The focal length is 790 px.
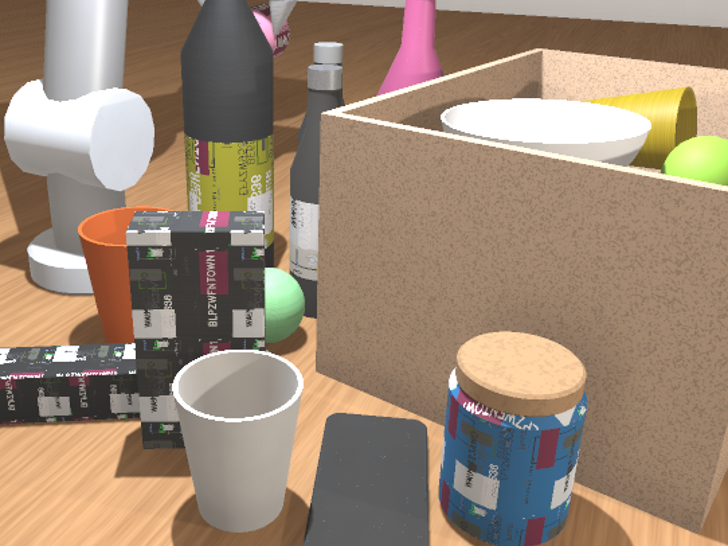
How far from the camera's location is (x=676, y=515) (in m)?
0.520

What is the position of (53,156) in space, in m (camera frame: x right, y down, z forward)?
(-0.294, -0.110, 0.723)

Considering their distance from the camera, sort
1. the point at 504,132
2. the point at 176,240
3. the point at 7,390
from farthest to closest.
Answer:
the point at 504,132, the point at 7,390, the point at 176,240

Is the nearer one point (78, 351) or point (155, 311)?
point (155, 311)

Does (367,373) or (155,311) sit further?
(367,373)

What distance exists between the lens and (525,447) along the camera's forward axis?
1.499 ft

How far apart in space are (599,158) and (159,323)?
0.330 m

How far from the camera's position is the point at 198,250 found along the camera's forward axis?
0.498m

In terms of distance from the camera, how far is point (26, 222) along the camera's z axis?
0.935m

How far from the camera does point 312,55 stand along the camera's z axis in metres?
2.082

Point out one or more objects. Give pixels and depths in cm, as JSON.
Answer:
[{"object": "phone", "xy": [370, 502], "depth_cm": 51.1}, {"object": "box", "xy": [191, 301], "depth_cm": 51.2}, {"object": "jar", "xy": [512, 437], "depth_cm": 45.6}, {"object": "cup", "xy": [239, 448], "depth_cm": 45.4}]

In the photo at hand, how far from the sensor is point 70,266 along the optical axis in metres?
0.752

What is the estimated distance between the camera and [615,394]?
1.689ft

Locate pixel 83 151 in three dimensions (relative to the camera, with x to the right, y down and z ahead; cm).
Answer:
(-25.7, -11.1, 70.3)

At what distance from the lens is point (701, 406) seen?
486 millimetres

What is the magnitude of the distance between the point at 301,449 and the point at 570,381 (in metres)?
0.204

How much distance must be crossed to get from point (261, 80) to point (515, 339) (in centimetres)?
36.1

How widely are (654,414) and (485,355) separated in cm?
11.4
